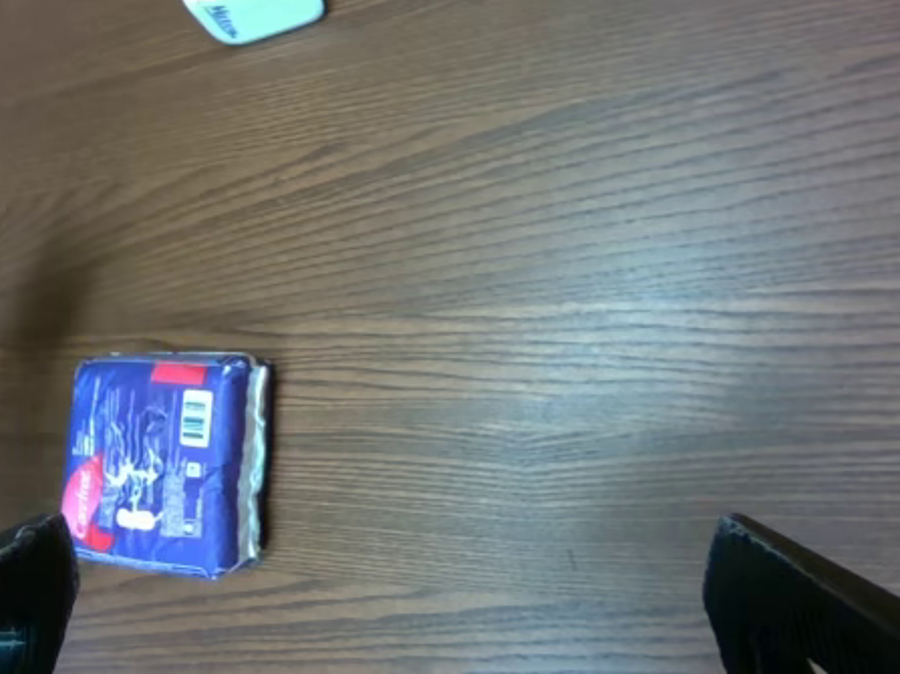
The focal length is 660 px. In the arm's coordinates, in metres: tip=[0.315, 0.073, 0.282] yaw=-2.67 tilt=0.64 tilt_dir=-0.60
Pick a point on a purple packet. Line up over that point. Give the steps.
Purple packet: pixel (166, 445)
Spot straight below the gripper: (564, 434)
Offset right in the image ≈ -0.231 m
Offset up in the image ≈ -0.010 m
Image right, in the arm's axes = (cos(yaw), sin(yaw)) = (cos(-2.67), sin(-2.67)) = (-0.891, -0.454)
Image up, in the arm's axes = (-sin(yaw), cos(yaw)) = (0.454, -0.891)
Move = offset right × image right + offset up × image up = -0.231 × (-0.891, -0.454) + (-0.010) × (0.454, -0.891) = (0.201, 0.114) m
New position = tip + move = (0.315, 0.073) + (0.201, 0.114) = (0.516, 0.187) m
Distance to move = √(0.201² + 0.114²) = 0.231 m
Lined up before moving (within 0.02 m)? 0.231 ≥ 0.02, so no
